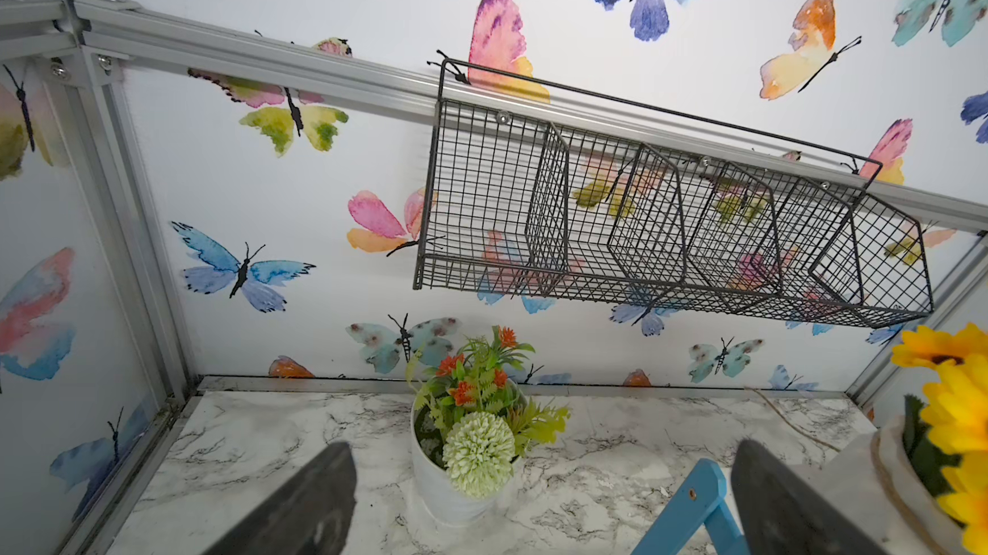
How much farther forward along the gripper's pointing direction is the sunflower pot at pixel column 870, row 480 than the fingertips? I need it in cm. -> 5.3 centimeters
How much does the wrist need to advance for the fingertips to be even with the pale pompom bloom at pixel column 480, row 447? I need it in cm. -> 15.9 centimeters
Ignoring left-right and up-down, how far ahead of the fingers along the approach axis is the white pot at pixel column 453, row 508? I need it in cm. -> 17.3 centimeters
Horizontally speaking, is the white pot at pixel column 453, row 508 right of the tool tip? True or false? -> False
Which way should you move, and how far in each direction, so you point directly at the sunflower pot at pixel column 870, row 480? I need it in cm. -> Right by 16.2 centimeters; down by 9.3 centimeters
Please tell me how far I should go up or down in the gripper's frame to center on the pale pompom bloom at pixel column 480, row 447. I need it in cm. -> Down by 21.4 centimeters
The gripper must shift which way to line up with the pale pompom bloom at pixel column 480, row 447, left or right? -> Left
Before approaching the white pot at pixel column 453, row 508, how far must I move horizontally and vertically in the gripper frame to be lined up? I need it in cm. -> Left by 8.6 centimeters; down by 32.4 centimeters
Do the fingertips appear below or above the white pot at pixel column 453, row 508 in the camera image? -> Above
